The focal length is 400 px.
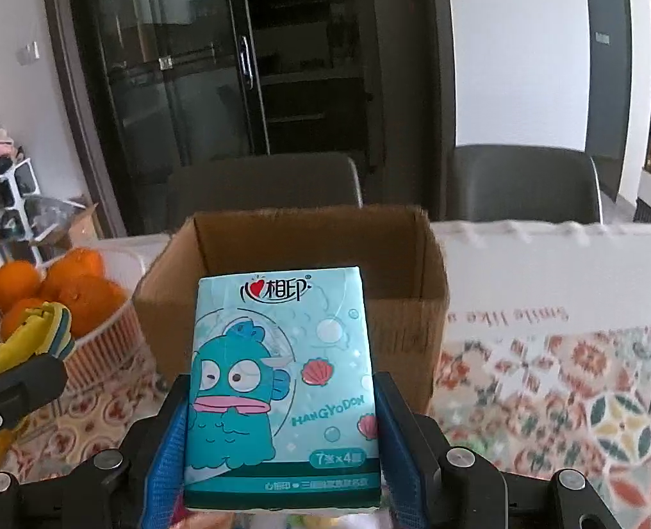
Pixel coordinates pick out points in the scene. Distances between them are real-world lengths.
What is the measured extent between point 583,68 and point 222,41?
1.412 m

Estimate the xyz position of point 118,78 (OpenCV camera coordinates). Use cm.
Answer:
(-85.8, -81.4, 138.8)

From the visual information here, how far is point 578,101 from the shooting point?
48.63 inches

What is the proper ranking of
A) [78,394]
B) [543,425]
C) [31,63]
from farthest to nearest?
[31,63]
[78,394]
[543,425]

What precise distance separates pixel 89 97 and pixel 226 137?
0.672m

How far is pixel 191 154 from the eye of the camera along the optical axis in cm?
157.5

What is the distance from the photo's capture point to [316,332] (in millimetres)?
108

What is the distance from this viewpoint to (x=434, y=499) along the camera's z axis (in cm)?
6.7

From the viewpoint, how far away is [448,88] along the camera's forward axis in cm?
127.5

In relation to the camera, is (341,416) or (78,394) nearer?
(341,416)

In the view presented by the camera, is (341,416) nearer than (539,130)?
Yes

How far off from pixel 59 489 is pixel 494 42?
1.548 meters

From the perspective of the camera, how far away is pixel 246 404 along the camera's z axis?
0.096 meters

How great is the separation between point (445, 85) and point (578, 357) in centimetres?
116.9

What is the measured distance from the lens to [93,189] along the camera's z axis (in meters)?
1.550

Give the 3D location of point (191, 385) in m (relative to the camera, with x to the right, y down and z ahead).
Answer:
(-0.036, 0.033, 0.099)

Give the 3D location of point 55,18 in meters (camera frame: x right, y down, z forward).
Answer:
(-1.077, -1.051, 1.115)

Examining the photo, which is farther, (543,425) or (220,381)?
(543,425)

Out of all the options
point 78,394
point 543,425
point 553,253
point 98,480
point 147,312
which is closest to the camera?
point 98,480

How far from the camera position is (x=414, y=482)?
0.072 metres

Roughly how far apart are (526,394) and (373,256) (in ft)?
0.702

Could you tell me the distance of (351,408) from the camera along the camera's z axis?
9.7cm

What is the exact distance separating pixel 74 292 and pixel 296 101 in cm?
244.5
